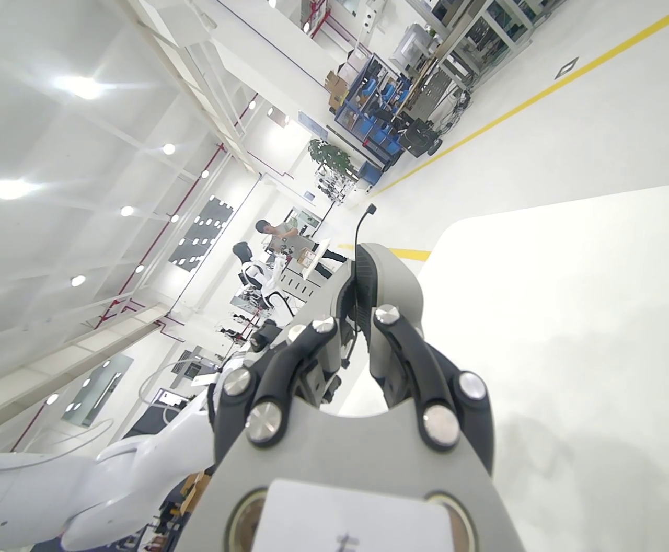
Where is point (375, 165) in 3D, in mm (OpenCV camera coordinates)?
(510, -2274, 5686)

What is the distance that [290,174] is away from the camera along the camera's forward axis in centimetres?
761.2

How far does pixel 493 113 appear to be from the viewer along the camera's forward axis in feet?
7.867

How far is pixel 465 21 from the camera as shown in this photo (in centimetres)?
280.7

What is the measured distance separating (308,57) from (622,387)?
21.099 ft

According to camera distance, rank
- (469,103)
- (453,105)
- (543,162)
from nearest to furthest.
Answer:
(543,162) < (469,103) < (453,105)

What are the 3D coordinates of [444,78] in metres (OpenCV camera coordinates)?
(1.423, -2.855, 3.688)

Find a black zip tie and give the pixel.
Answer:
(371, 208)

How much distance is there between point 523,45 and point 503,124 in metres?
1.361

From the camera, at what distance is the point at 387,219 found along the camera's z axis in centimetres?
354.7

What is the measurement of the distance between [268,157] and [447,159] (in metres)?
6.729

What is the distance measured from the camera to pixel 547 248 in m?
0.335

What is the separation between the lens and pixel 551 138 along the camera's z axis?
4.912ft

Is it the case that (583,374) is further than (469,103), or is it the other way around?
(469,103)

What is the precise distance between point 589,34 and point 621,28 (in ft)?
1.067

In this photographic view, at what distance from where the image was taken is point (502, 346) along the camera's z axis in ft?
1.010

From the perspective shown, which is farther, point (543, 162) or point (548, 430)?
point (543, 162)

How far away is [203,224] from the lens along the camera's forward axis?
7413mm
